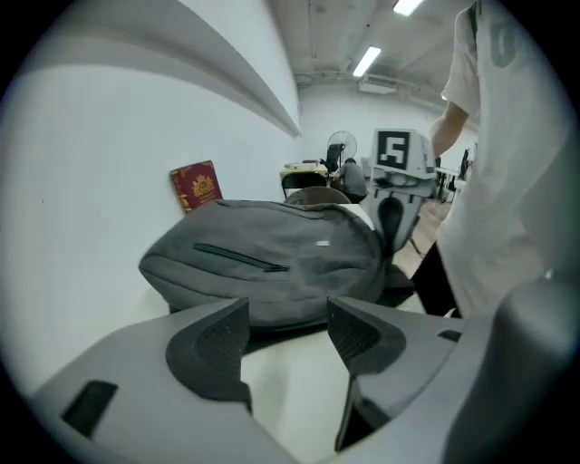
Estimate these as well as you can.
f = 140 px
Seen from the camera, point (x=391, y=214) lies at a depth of 0.207 m.
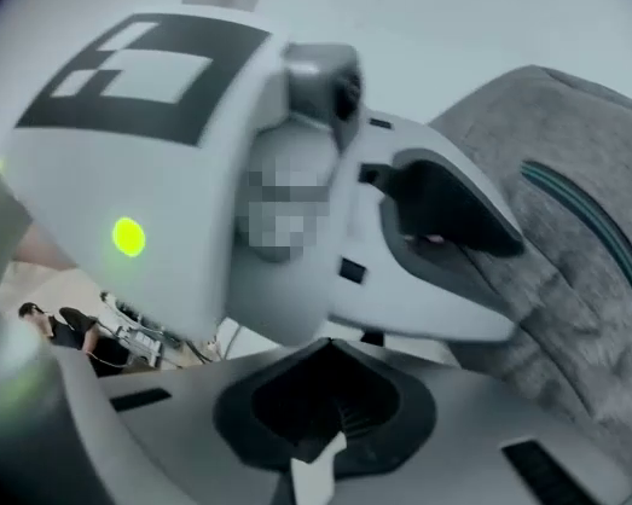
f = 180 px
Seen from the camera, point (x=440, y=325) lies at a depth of 0.066 m.
